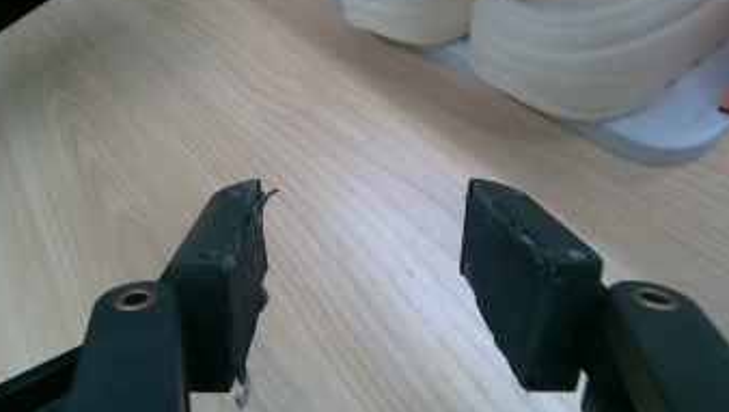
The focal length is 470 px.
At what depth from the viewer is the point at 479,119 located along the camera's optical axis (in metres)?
0.239

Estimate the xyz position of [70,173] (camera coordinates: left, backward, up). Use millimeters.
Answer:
(191, -288, 21)

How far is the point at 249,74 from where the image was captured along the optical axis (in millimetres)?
300

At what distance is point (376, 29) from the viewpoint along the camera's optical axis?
249 mm

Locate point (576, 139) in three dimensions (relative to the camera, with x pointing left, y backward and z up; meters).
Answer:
(-0.096, -0.221, 0.031)

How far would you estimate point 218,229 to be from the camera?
0.079 metres

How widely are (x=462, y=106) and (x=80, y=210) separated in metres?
0.229

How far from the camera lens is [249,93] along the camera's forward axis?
0.949 feet

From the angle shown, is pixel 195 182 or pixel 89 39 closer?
pixel 195 182

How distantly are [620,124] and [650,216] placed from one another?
0.134 feet

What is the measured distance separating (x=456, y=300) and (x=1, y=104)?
38.6 centimetres

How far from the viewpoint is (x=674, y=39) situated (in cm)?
18.2

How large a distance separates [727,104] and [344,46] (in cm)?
19.4

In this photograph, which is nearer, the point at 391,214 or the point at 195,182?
the point at 391,214

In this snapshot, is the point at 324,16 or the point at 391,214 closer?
the point at 391,214

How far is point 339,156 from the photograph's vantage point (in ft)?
0.810

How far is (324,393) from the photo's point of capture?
0.185 m

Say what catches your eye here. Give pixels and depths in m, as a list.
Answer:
- grey-white base lip [656,132]: 0.201 m
